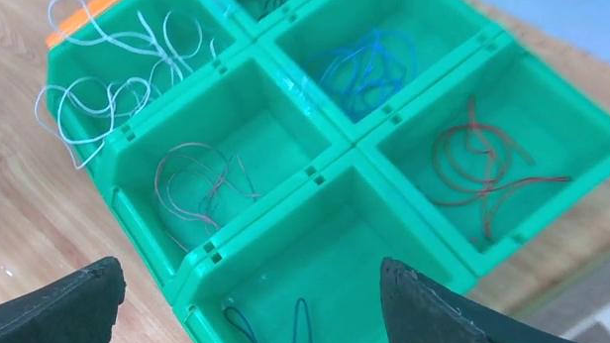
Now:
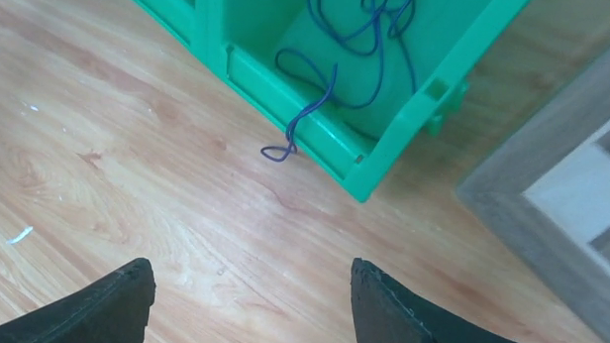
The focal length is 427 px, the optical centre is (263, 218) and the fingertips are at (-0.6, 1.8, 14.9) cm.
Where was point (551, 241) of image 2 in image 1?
out of view
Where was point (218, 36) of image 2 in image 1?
[186, 300]
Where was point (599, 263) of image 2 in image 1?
out of view
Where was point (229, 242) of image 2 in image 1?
out of view
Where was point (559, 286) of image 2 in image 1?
out of view
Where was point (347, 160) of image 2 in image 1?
out of view
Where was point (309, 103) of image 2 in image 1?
out of view
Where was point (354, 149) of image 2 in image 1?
out of view
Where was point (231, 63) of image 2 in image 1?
[189, 317]
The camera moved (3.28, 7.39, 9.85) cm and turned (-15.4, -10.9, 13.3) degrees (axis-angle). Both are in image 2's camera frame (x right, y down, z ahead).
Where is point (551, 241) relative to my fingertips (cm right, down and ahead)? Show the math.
Match in image 1: out of view, so can't triangulate
Depth by eye ≈ 18.6 cm
Right of the camera ≈ 12.7 cm
Down from the camera ≈ 1.0 cm
From the fingertips = (right, down, depth) - fingertips = (12.7, 1.0, 18.6) - (-0.6, 1.8, 14.9) = (13.3, -0.8, 3.7) cm
Between the fingers? no
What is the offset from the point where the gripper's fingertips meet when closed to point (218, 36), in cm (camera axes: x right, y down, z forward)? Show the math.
Match in image 1: (186, 300)
Lens distortion: small
Without the rotation = (186, 300) rotated by (15.4, 10.9, -13.3) degrees = (276, 190)
Parallax in y = 190 - 36 = 154 px
Pixels from centre = 190 - 218 = -28 px
Depth = (focal length * move down - pixels from centre * move ahead) / parallax = (427 * 7.39 - (-28) * 9.85) / 154 = (3155.53 - (-275.8)) / 154 = 3431.33 / 154 = 22.3 cm
Right of the camera = (x - centre x) * depth / focal length = (218 - 263) * 22.3 / 427 = -2.4 cm
Down from the camera = (y - centre y) * depth / focal length = (36 - 218) * 22.3 / 427 = -9.5 cm
From the fingertips = (right, down, depth) - fingertips = (-2.4, -9.5, 22.3) - (-0.6, 1.8, 14.9) = (-1.8, -11.3, 7.4) cm
Between the fingers? no
